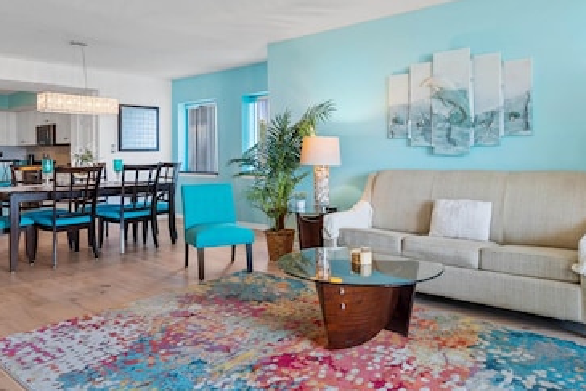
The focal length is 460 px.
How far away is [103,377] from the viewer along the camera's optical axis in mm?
2391

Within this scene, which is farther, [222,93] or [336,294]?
[222,93]

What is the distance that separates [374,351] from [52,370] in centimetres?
177

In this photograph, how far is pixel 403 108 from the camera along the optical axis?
15.2ft

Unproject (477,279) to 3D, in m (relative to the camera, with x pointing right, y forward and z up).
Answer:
(1.29, 3.40, -0.58)

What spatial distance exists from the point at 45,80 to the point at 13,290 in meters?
3.91

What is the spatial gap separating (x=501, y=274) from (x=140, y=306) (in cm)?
259

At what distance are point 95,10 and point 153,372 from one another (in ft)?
11.4

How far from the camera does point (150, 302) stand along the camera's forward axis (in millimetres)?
3533

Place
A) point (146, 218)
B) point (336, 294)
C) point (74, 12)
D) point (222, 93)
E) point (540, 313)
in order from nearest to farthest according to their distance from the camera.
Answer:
point (336, 294), point (540, 313), point (74, 12), point (146, 218), point (222, 93)

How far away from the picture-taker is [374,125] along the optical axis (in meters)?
4.93

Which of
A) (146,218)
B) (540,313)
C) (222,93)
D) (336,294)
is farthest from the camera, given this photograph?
(222,93)

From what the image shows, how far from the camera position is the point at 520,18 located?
3.94 metres

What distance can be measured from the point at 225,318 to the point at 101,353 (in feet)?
2.78

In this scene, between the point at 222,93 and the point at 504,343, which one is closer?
the point at 504,343

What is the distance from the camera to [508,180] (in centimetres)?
392

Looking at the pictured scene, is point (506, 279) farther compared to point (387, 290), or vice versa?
point (506, 279)

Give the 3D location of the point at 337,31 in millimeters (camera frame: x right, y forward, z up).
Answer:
(502, 5141, 1887)

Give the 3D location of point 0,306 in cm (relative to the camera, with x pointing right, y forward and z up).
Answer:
(-222, 342, -84)

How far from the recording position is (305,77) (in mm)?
5465

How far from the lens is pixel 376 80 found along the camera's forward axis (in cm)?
486

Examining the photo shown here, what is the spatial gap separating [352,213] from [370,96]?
4.55 ft

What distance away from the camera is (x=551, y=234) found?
3.63 meters
